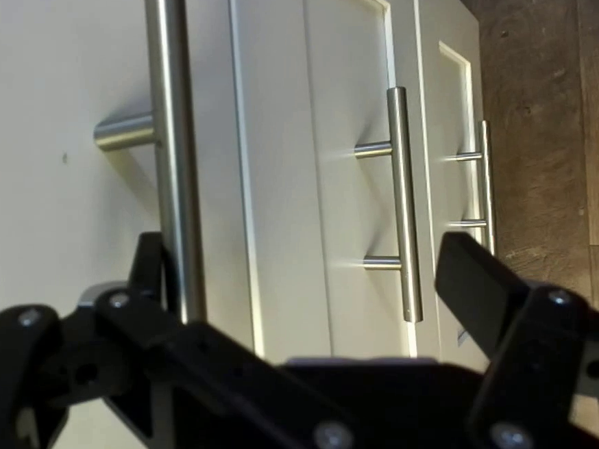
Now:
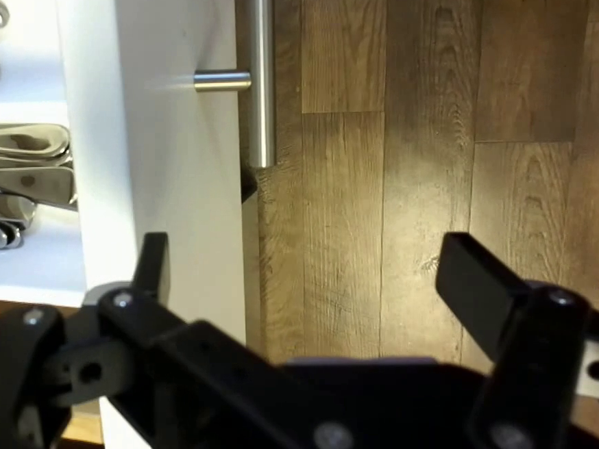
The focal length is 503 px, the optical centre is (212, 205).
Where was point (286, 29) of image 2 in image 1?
[559, 136]
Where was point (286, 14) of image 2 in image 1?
[560, 117]
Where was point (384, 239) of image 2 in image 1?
out of view
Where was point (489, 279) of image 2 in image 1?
on the gripper
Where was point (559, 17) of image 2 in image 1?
out of view
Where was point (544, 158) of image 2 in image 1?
out of view
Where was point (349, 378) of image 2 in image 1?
on the gripper
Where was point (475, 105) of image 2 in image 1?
out of view
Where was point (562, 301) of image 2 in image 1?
on the gripper
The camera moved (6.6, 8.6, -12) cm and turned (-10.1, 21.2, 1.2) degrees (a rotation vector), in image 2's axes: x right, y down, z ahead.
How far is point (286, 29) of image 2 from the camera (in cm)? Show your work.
In image 1: (559, 136)
Lens distortion: small
Without the rotation = (559, 136) rotated by (10.1, -21.2, -1.2) degrees = (337, 56)
Parallax in x = 337 − 286 = 51 px
Pixels from centre = 337 − 212 = 125 px
Depth = (focal length × move right − pixels from centre × move ahead) ÷ parallax = (503 × 6.6 − 125 × (-12)) ÷ 51 = (3319.8 − (-1500)) ÷ 51 = 4819.8 ÷ 51 = 94.5 cm
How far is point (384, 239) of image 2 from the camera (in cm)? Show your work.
In image 1: out of view, so can't triangulate
Estimated depth ≈ 99.1 cm
